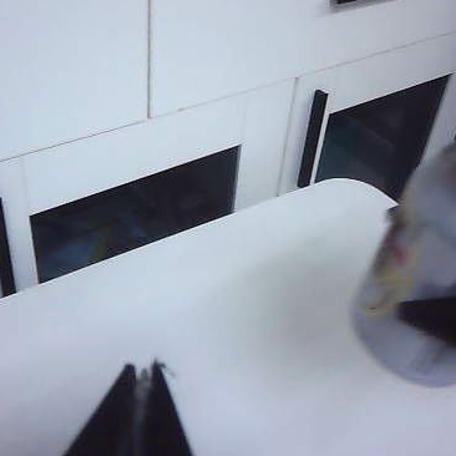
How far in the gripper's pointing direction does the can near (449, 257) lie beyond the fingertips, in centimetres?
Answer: 11.7
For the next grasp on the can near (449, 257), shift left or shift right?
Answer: right
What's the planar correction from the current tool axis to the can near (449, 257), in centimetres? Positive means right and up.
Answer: (10.9, -6.6)
